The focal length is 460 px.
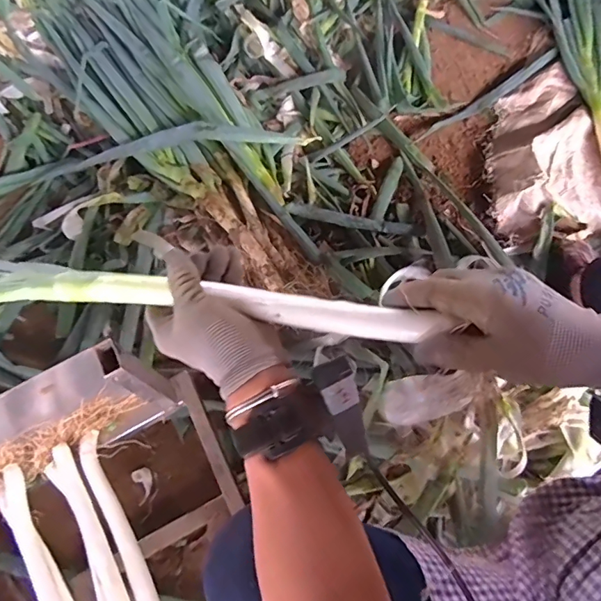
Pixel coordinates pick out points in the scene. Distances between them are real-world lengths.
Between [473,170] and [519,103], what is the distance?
0.777ft

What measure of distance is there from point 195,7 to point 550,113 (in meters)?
0.917

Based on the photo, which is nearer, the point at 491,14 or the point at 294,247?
the point at 294,247

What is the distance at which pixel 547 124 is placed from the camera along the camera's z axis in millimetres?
1001

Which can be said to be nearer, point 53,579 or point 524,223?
point 53,579

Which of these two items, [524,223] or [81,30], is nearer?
[524,223]

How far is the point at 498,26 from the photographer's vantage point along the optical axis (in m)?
1.163

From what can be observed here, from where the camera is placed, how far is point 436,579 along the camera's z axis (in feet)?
1.186

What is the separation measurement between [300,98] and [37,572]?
0.992 m

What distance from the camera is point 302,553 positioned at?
0.275 meters

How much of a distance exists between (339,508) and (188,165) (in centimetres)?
77.8

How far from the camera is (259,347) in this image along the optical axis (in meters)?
0.337

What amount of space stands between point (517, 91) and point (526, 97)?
0.029 meters

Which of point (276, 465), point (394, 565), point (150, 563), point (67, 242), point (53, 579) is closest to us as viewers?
point (276, 465)

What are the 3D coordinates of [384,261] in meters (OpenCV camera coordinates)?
(0.164, -0.077, 0.880)

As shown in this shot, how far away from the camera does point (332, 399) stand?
0.334 meters

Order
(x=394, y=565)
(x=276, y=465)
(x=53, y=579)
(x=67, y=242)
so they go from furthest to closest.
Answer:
(x=67, y=242)
(x=53, y=579)
(x=394, y=565)
(x=276, y=465)

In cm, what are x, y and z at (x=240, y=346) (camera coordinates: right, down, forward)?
(-4.3, 3.4, 33.7)

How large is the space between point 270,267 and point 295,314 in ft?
1.494

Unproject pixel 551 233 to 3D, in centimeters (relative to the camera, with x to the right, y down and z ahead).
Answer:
(48.2, -12.9, 85.0)

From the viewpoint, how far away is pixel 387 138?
1046 millimetres

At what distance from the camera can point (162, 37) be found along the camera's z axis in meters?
1.008

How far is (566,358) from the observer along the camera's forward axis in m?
0.268
